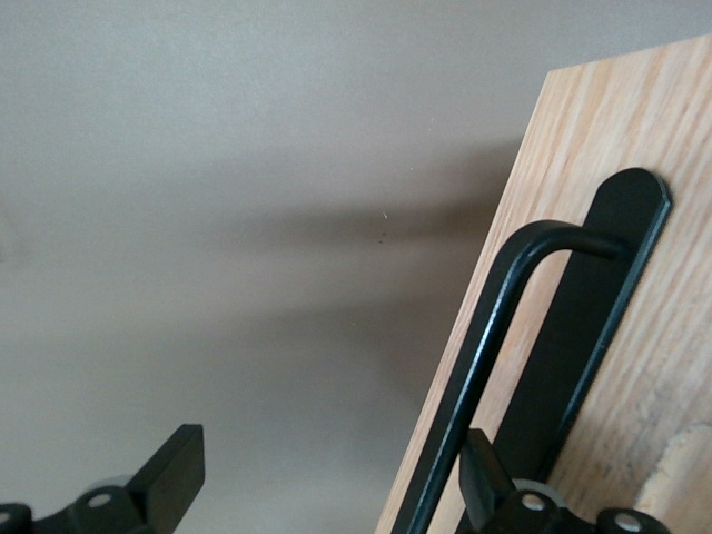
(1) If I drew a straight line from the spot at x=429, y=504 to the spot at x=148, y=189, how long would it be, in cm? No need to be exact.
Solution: It comes to 32 cm.
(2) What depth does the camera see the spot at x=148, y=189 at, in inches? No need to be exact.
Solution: It's about 14 in away.
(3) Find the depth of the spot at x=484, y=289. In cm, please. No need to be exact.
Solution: Close to 13 cm.
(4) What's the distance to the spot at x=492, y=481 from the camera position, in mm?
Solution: Around 112 mm.
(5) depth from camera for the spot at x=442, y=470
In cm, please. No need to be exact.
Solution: About 14 cm.
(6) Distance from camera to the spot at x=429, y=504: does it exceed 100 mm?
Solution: yep
